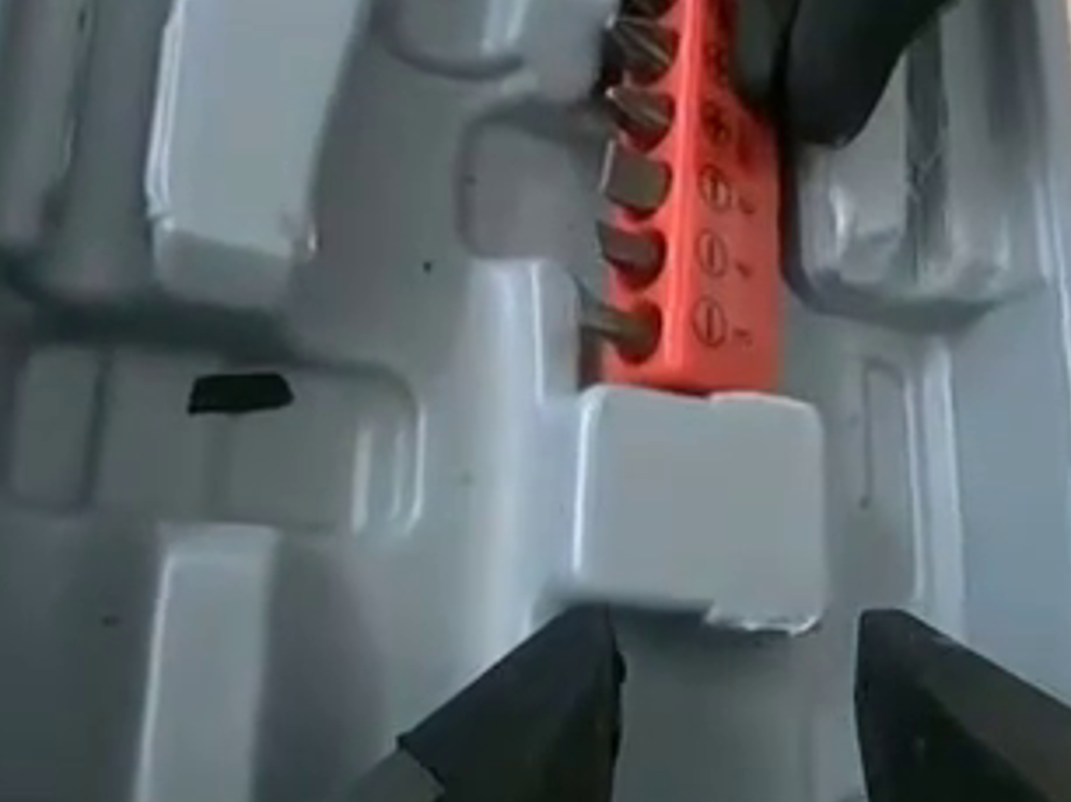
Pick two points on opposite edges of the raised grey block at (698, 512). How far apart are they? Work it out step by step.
Real size ≈ 2.1 cm
Edges: (692, 611), (705, 402)
Apparent size = √((705 - 692)² + (611 - 402)²) = 209 px
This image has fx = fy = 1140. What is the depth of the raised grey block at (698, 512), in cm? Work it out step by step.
Distance from the camera = focal length × real size / apparent size = 1140 × 2.1 / 209 = 11.5 cm
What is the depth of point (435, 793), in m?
0.068
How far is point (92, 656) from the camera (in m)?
0.097
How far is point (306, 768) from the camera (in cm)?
10.2
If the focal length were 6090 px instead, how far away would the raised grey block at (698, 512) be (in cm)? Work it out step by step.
Distance from the camera = focal length × real size / apparent size = 6090 × 2.1 / 209 = 61.2 cm
